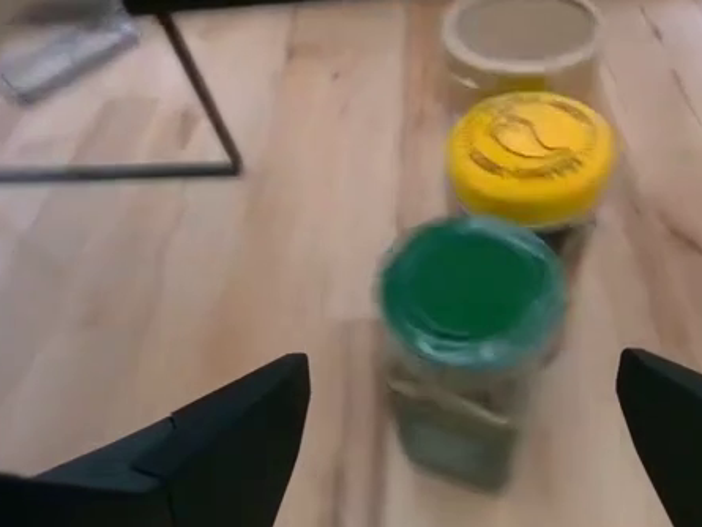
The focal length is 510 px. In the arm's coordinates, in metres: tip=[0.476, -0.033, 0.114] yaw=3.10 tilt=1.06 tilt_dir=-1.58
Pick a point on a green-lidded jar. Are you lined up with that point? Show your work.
Green-lidded jar: at (472, 283)
Going straight down, the gripper lands at: (469, 383)
Gap right in the picture ~ 0.002 m
Gap up in the picture ~ 0.024 m
Picture right, in the arm's axes = (cos(yaw), sin(yaw)) = (cos(3.10), sin(3.10)) = (-0.999, 0.042)
Picture up, in the arm's axes = (-sin(yaw), cos(yaw)) = (-0.042, -0.999)
Move = gap right * picture right + gap up * picture up = 0.002 * (-0.999, 0.042) + 0.024 * (-0.042, -0.999) = (-0.003, -0.024) m
Goal = tip + move = (0.476, -0.033) + (-0.003, -0.024) = (0.473, -0.057) m
Length of the move = sqrt((-0.003)**2 + (-0.024)**2) = 0.024 m
Lined up (within 0.02 m)? 0.024 >= 0.02, so no
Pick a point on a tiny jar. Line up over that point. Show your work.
Tiny jar: at (532, 152)
Going straight down, the gripper lands at: (469, 383)
Gap right in the picture ~ 0.021 m
Gap up in the picture ~ 0.064 m
Picture right, in the arm's axes = (cos(yaw), sin(yaw)) = (cos(3.10), sin(3.10)) = (-0.999, 0.042)
Picture up, in the arm's axes = (-sin(yaw), cos(yaw)) = (-0.042, -0.999)
Move = gap right * picture right + gap up * picture up = 0.021 * (-0.999, 0.042) + 0.064 * (-0.042, -0.999) = (-0.024, -0.063) m
Goal = tip + move = (0.476, -0.033) + (-0.024, -0.063) = (0.452, -0.096) m
Length of the move = sqrt((-0.024)**2 + (-0.063)**2) = 0.067 m
Lined up to begin with (within 0.02 m)? 0.067 >= 0.02, so no
